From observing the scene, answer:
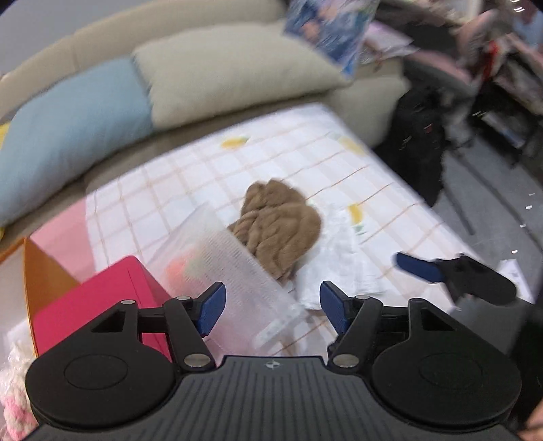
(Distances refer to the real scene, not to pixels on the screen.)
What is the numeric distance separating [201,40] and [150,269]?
553mm

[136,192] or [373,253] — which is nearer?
[373,253]

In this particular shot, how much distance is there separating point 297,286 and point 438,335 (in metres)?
0.205

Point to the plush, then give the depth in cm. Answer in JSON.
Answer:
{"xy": [279, 227], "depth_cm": 24.4}

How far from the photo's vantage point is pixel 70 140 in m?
0.320

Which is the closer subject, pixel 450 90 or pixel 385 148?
pixel 385 148

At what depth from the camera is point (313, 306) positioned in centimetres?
24.6

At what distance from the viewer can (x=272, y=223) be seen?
248mm

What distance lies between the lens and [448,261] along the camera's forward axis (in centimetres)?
17.9

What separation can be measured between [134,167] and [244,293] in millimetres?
351

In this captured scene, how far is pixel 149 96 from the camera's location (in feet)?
1.297

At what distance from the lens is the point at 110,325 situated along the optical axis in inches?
3.01

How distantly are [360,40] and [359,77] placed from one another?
123 millimetres

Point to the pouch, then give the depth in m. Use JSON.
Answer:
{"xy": [231, 272], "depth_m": 0.217}

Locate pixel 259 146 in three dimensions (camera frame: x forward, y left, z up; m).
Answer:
(0.409, 0.022, 0.138)

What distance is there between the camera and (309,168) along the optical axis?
0.379 m

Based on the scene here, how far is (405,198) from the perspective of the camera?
1.130 ft

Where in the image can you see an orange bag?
[43, 279]

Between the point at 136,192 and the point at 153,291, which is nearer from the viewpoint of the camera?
the point at 153,291

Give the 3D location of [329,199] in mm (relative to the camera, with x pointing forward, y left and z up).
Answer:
(345, -78, 41)
